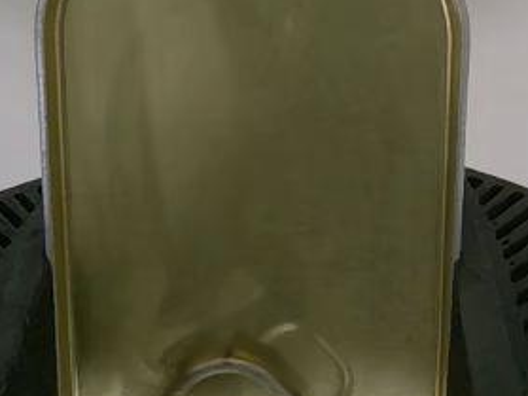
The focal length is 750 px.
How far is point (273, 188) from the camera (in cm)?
9.4
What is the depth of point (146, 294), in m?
0.10
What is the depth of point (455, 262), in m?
0.10
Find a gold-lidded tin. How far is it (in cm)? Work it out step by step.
Pixel: (252, 57)
Edge pixels: (52, 245), (455, 245)
Apparent span = 455 − 52 = 403 px
Physical span ≈ 5.1 cm
Depth = focal length × physical span / apparent span = 750 × 5.1 / 403 = 9.5 cm
